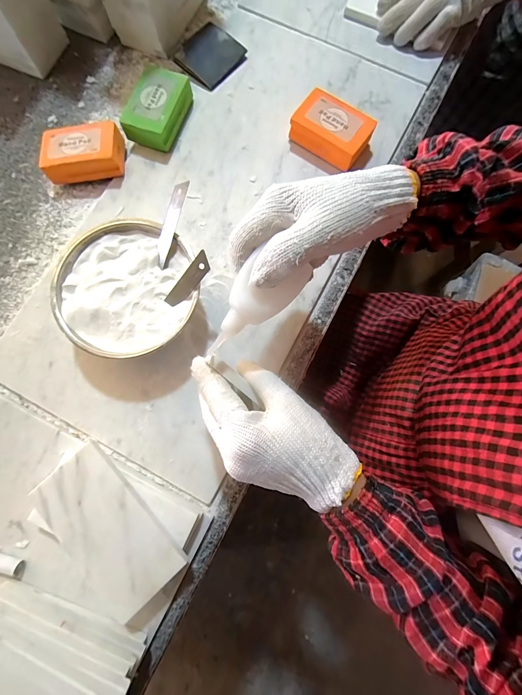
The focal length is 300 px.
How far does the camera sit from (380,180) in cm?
20.6

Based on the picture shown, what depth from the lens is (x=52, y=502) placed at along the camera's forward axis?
0.282m

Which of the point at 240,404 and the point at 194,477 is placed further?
the point at 194,477

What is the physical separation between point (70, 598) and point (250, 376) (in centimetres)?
29.2

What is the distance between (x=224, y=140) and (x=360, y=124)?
0.173 meters

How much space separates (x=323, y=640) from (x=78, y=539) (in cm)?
115.7

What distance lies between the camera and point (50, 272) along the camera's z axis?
14.43 inches

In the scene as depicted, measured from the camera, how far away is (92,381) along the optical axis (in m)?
0.336

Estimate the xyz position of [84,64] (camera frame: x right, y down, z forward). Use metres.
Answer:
(-0.259, -0.417, 0.436)

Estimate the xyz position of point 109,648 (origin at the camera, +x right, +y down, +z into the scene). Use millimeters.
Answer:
(-132, 263, 258)

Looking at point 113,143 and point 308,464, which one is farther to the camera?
point 113,143

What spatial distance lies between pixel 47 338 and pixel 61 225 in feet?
0.497

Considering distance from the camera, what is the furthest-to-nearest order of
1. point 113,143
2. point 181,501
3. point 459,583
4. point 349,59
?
point 349,59, point 113,143, point 181,501, point 459,583

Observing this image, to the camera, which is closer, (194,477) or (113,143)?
(194,477)

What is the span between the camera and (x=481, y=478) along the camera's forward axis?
19.3cm

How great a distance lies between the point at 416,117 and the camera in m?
0.411

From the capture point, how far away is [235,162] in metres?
0.389

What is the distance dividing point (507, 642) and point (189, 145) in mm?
570

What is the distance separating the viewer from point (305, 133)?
374 millimetres

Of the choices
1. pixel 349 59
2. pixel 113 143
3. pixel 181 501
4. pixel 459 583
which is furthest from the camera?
pixel 349 59

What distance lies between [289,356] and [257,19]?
508mm

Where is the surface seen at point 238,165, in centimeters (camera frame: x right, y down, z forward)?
(-2.9, -23.8, 38.8)

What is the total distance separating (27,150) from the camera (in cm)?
40.7
